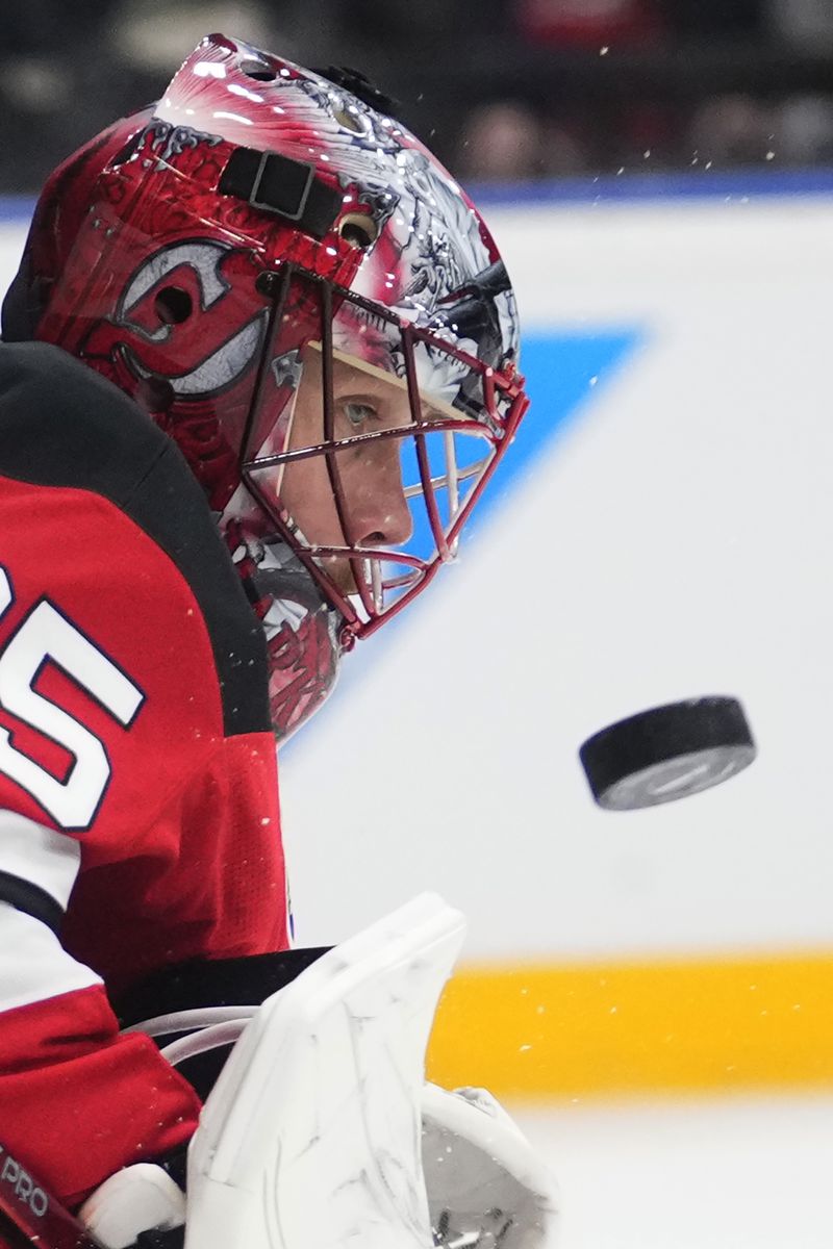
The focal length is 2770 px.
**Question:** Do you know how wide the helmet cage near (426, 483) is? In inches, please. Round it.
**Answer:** 6 in

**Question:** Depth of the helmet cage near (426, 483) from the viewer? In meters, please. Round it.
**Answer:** 1.27 m

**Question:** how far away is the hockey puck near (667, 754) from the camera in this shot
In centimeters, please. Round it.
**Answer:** 130 cm

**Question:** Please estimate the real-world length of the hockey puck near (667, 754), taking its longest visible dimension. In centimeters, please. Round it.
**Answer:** 8 cm

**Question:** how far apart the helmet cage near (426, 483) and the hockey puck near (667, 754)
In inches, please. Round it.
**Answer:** 7 in

